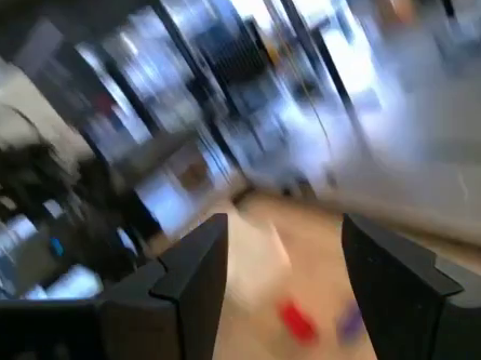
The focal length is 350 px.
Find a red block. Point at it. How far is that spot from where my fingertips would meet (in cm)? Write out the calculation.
Where the fingertips would meet: at (291, 226), depth ≈ 10.9 cm
Red block: at (298, 323), depth ≈ 46.6 cm
Forward = object depth − fingertip depth = 46.6 − 10.9 = 35.7 cm
Right of the fingertips ≈ 4.5 cm
Down from the fingertips ≈ 19.1 cm
Straight-line distance = √(forward² + right² + down²) = √(35.7² + 4.5² + 19.1²) = 40.7 cm
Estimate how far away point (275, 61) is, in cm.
359.2
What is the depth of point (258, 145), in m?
3.658
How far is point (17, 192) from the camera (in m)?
0.501
